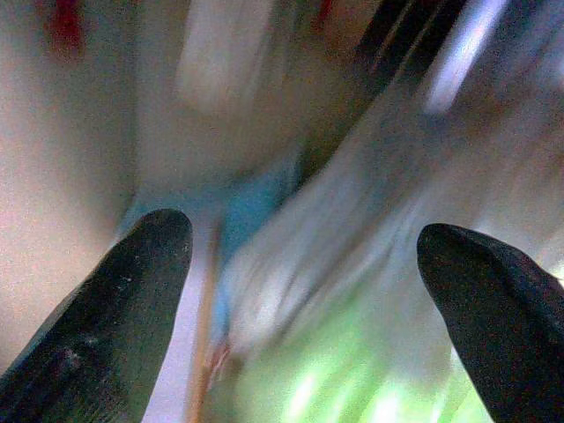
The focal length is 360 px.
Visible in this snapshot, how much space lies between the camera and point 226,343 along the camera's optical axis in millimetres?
448

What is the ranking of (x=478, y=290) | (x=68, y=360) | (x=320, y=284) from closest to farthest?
(x=68, y=360) < (x=478, y=290) < (x=320, y=284)

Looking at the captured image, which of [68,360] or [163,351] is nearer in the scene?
[68,360]

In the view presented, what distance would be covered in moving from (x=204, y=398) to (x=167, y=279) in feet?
1.232

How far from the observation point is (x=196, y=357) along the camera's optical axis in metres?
0.434

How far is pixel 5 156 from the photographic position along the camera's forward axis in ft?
1.142

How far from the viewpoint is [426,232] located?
0.100 meters

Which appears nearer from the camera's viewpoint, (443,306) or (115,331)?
(115,331)

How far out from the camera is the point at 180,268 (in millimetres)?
95

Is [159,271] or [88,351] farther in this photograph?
[159,271]

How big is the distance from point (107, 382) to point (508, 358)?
0.237 ft

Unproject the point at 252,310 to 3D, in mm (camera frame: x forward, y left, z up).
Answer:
(450, 41, -125)

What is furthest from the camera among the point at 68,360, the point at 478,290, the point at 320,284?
the point at 320,284

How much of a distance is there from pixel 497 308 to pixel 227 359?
394mm

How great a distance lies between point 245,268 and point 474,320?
426 mm

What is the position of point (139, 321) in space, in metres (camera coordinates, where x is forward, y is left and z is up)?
(0.068, 0.027, -0.021)

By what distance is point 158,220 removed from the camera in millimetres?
88

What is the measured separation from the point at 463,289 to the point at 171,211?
0.075 metres

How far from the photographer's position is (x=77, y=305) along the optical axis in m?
0.060

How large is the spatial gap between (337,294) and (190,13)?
0.989ft

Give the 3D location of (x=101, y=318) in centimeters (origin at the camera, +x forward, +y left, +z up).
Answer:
(5.8, 3.0, -1.8)

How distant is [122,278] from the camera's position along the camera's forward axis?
66mm

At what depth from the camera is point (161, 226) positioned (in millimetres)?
86
